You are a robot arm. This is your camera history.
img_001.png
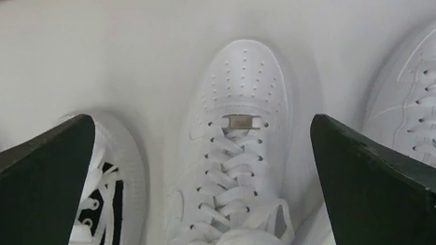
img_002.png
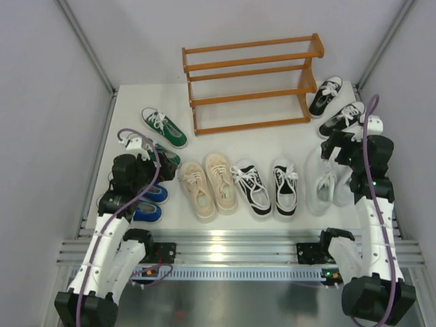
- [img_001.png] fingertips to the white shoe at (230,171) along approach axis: 0.028m.
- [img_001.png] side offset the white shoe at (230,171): Right 0.017m.
